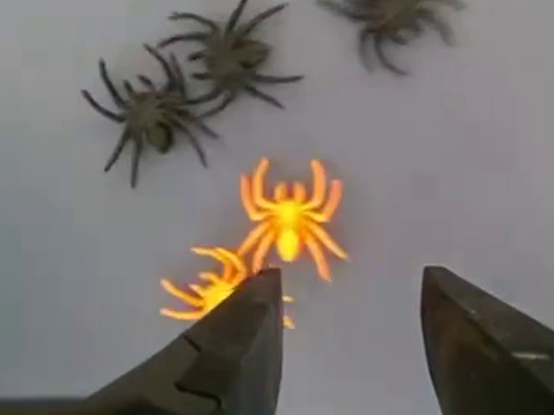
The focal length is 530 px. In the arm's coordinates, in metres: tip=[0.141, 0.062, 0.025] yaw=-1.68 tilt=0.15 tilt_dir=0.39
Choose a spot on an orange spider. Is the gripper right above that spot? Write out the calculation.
Orange spider: pixel (292, 218)
Going straight down, the gripper lands at: (355, 247)
Gap right in the image ~ -0.016 m
Gap up in the image ~ 0.008 m
Image right, in the arm's axes = (cos(yaw), sin(yaw)) = (cos(-1.68), sin(-1.68)) = (-0.109, -0.994)
Image up, in the arm's axes = (-sin(yaw), cos(yaw)) = (0.994, -0.109)
Move = gap right * image right + gap up * image up = -0.016 * (-0.109, -0.994) + 0.008 * (0.994, -0.109) = (0.010, 0.015) m
Goal = tip + move = (0.141, 0.062) + (0.010, 0.015) = (0.151, 0.077) m
Distance to move = sqrt(0.010**2 + 0.015**2) = 0.018 m
Lined up (within 0.02 m)? 0.018 < 0.02, so yes
